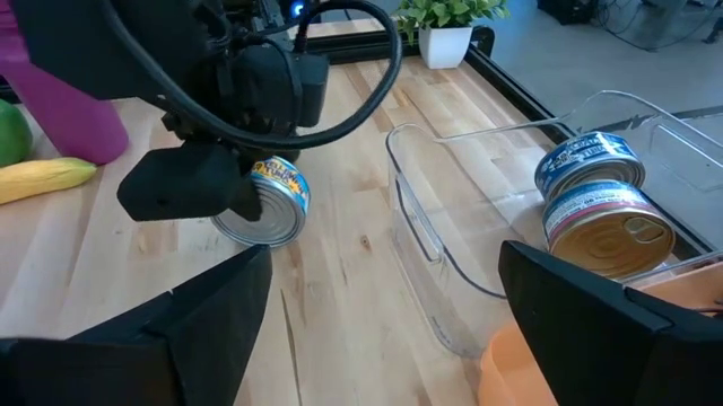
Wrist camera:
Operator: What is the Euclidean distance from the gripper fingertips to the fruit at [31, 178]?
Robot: 43.6cm.
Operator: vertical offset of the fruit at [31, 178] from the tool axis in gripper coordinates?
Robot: 5.4cm down.
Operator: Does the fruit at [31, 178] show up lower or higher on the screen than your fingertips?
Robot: Higher.
